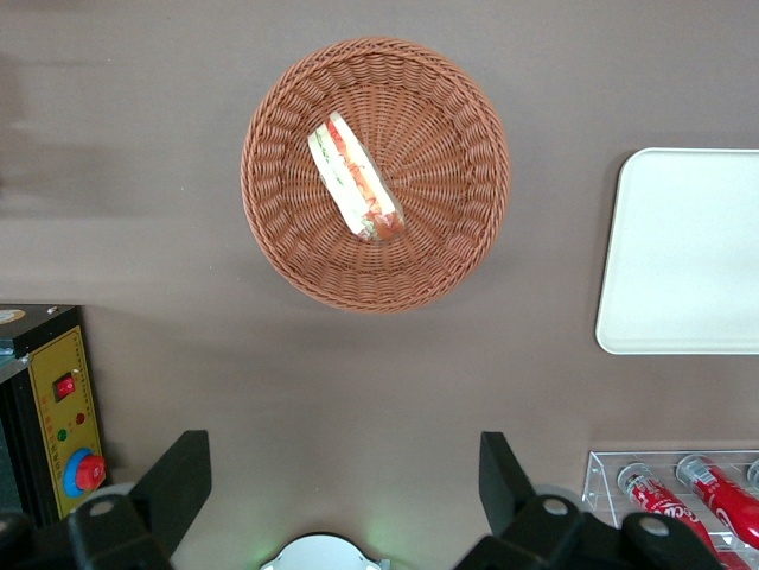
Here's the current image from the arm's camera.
Grasp planning: width of the round brown wicker basket?
A) 29.0 cm B) 60.6 cm

A) 29.0 cm

From where the camera stands, is the small triangular white-bread sandwich or the round brown wicker basket closer?
A) the small triangular white-bread sandwich B) the round brown wicker basket

A) the small triangular white-bread sandwich

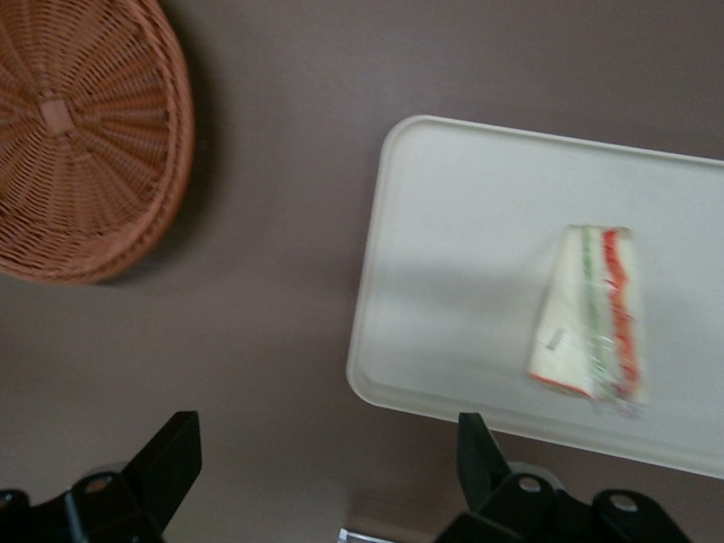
Grasp planning: width of the sandwich?
A) 5.5 cm B) 8.2 cm

B) 8.2 cm

